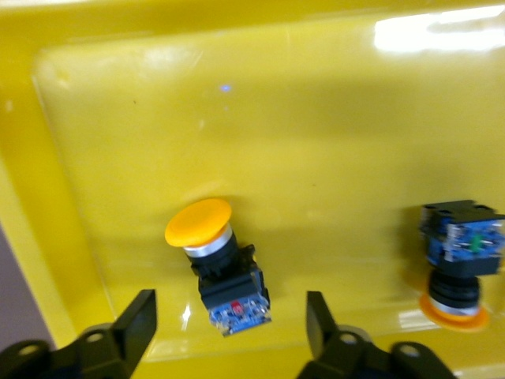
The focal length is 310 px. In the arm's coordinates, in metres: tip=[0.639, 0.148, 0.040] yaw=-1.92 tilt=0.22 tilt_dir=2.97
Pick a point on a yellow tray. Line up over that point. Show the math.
Yellow tray: at (332, 116)
Spot straight below the gripper: (234, 291)
Gap right in the picture: about 0.058 m
Gap up in the picture: about 0.093 m
Picture right, in the arm's axes = (cos(yaw), sin(yaw)) = (cos(-1.92), sin(-1.92)) = (-0.342, -0.940)
Picture up, in the arm's axes = (-sin(yaw), cos(yaw)) = (0.940, -0.342)
Move = gap right * picture right + gap up * picture up = 0.058 * (-0.342, -0.940) + 0.093 * (0.940, -0.342) = (0.068, -0.086) m
New position = tip + move = (0.639, 0.148) + (0.068, -0.086) = (0.707, 0.062) m
Distance to move = sqrt(0.068^2 + (-0.086)^2) = 0.110 m
Lined up to begin with (within 0.02 m)? 0.110 >= 0.02, so no
